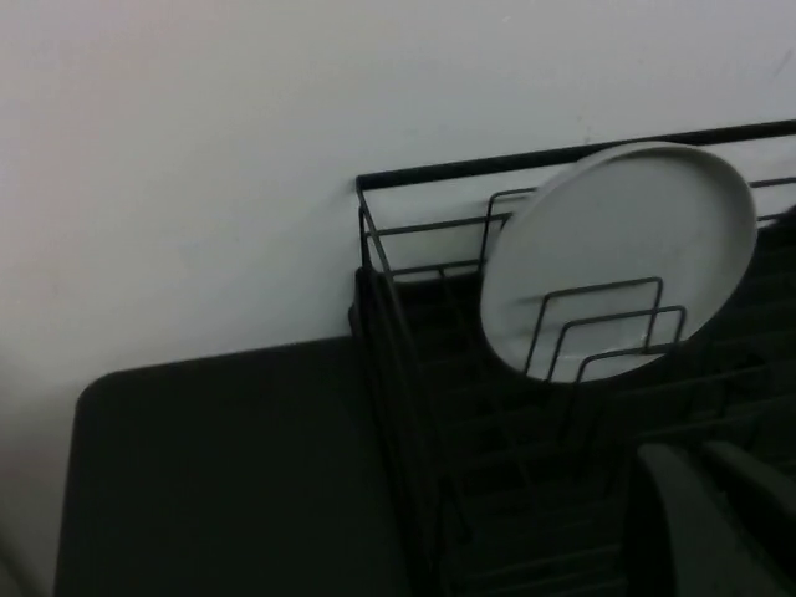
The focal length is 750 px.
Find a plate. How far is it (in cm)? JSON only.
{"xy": [656, 214], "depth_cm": 52.9}
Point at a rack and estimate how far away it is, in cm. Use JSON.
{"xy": [506, 463], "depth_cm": 53.5}
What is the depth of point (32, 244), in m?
0.564
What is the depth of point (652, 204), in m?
0.523
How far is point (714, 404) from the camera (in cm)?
57.7
